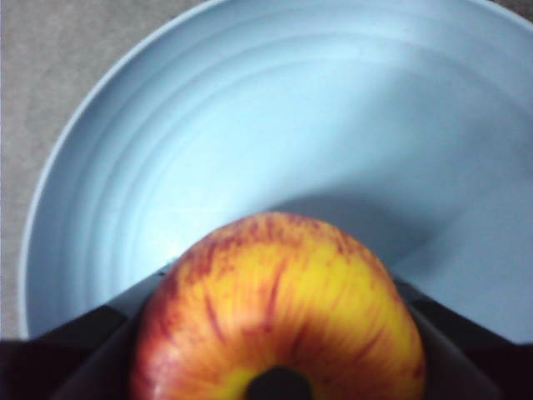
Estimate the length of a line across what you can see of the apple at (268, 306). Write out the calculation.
Physical size ≈ 5.6 cm
Edges: (146, 306), (405, 306)
Apparent size = 405 − 146 = 259 px
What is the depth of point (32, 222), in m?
0.121
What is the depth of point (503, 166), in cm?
12.0
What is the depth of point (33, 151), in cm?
14.3
